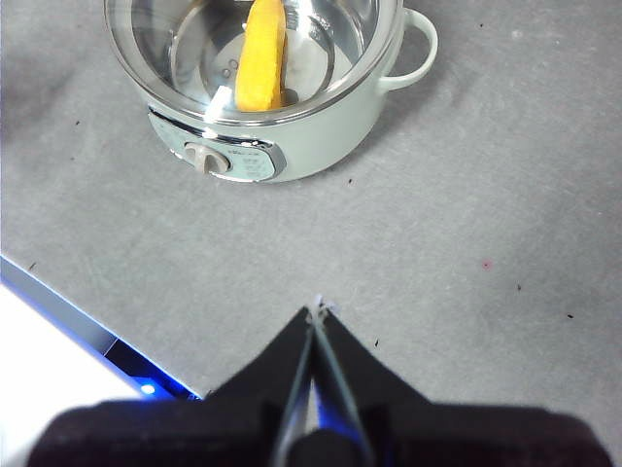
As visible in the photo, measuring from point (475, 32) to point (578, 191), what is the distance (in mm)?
207

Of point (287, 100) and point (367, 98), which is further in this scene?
point (287, 100)

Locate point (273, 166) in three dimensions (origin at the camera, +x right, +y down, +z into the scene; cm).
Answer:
(-3.8, -5.5, 37.0)

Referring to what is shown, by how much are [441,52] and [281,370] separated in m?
0.481

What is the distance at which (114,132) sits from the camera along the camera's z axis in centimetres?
46.8

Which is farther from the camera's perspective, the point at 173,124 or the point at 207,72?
the point at 207,72

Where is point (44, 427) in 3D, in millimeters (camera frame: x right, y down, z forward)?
(-254, 181, 406)

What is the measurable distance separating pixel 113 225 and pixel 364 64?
29.2cm

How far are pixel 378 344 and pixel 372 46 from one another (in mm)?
262

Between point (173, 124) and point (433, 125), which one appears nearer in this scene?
point (173, 124)

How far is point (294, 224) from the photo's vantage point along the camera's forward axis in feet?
1.454

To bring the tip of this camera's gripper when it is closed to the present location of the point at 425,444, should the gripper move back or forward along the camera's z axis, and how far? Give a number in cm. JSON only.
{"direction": "back", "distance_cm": 8.1}

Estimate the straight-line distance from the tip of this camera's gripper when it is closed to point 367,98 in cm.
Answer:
26.4

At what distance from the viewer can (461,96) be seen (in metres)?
0.475

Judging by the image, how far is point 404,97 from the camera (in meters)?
0.475

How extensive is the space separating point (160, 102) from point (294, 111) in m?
0.102

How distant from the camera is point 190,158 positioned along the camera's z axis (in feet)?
1.207

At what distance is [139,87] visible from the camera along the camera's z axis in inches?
13.24

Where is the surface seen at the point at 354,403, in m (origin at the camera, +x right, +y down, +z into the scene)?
(0.006, 0.030, 0.078)

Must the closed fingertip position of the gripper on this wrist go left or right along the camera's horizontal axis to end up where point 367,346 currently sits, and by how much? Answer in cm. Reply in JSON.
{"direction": "right", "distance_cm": 4.7}

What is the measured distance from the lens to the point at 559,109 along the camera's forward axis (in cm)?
46.9

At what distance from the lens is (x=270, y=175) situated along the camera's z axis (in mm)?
384

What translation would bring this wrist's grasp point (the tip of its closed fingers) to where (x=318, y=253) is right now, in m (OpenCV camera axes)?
(0.000, -0.005, 0.302)

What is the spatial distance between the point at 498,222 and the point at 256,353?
0.271 metres

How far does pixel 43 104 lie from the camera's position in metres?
0.476
